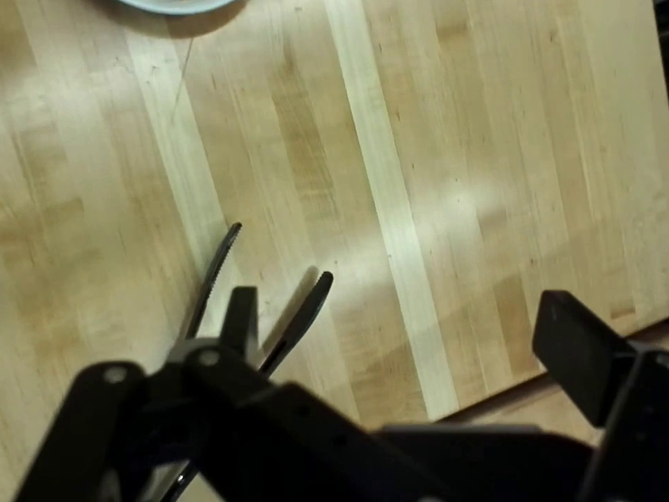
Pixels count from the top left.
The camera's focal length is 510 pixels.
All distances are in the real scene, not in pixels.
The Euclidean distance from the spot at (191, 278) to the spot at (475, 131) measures 9 inches.
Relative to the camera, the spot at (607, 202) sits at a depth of 17 inches.
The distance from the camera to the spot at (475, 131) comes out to 15 inches.
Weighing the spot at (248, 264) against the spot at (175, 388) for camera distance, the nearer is the spot at (175, 388).
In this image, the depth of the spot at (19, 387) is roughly 12 inches.
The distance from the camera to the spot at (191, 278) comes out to 13 inches.
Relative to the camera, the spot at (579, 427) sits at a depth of 16 inches.
